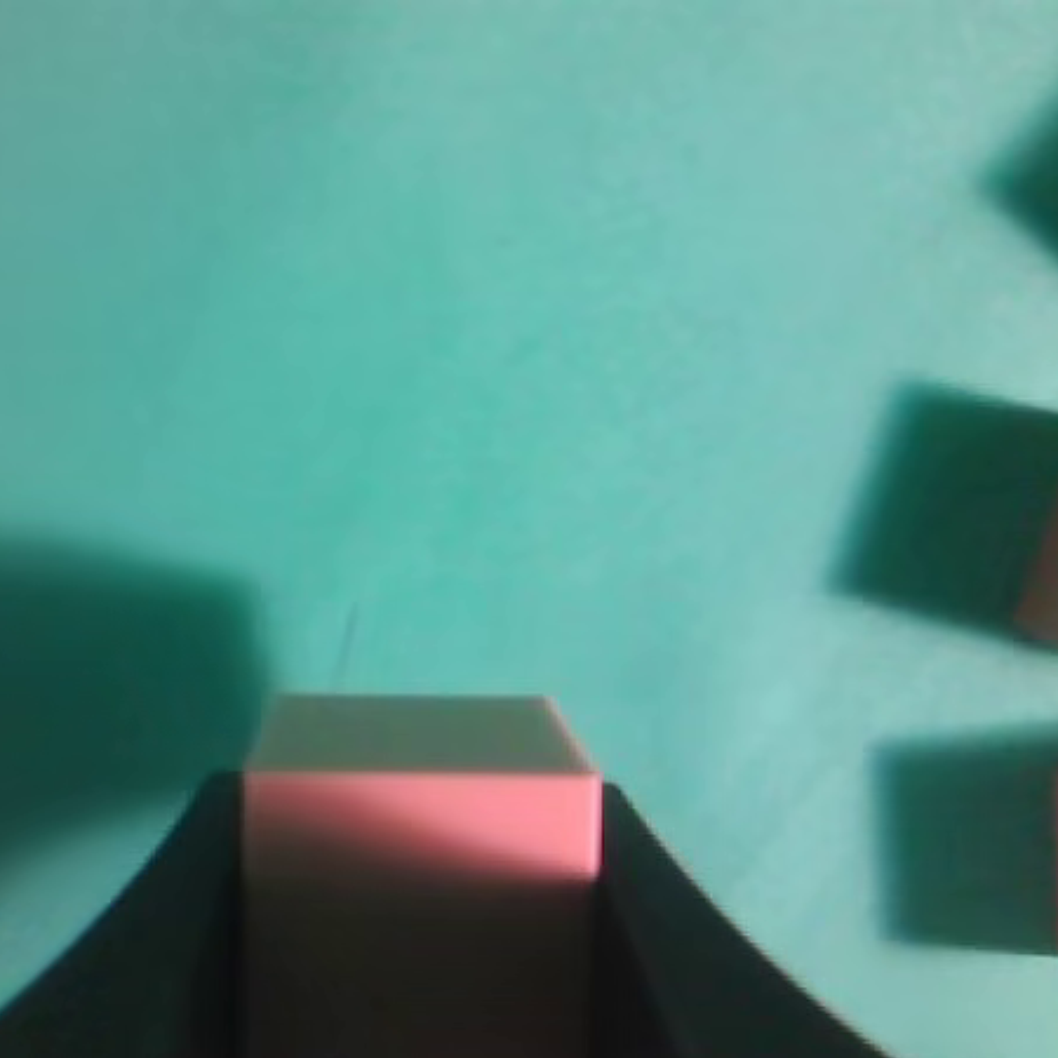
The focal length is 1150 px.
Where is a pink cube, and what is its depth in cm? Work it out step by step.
Position in the image: (419, 828)
Opposite edges: (245, 903), (589, 912)
Size in the image = sqrt((589 - 245)**2 + (912 - 903)**2) = 344 px
Physical size ~ 2.8 cm
Depth = focal length * physical size / size in the image = 1150 * 2.8 / 344 = 9.4 cm
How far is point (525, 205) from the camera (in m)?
0.151
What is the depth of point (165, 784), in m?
0.162
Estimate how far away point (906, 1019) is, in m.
0.168
